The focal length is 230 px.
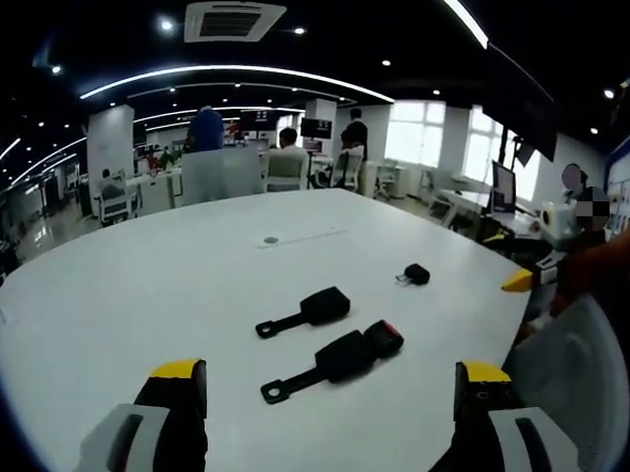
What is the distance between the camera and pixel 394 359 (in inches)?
10.73

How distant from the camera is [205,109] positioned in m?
2.272

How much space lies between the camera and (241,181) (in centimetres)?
117.8

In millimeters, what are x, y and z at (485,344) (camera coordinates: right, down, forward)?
(298, 184, 277)

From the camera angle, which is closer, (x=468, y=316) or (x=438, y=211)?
(x=468, y=316)

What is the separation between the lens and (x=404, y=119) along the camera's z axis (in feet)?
14.878

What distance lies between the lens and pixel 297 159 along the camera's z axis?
2601mm

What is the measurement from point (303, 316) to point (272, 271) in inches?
6.35

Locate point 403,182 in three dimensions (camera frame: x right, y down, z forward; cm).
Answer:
(184.9, -115.8, 444.1)

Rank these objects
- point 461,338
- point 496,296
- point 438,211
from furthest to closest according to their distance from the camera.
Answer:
point 438,211 > point 496,296 > point 461,338

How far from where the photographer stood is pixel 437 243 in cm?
68.1

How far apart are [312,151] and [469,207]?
10.197 feet

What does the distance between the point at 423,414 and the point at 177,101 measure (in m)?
7.193

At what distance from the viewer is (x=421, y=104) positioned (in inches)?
159.75

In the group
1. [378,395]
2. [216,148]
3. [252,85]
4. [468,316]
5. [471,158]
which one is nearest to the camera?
[378,395]

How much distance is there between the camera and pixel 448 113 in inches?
140.57

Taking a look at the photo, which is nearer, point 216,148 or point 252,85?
point 216,148

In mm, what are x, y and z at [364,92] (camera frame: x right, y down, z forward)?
(1142, -3609, 4704)

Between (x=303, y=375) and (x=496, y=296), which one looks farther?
(x=496, y=296)

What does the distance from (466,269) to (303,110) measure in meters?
6.665

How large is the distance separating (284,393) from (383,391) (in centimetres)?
12.4

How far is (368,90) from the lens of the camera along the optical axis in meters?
4.454

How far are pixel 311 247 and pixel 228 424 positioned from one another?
0.469m
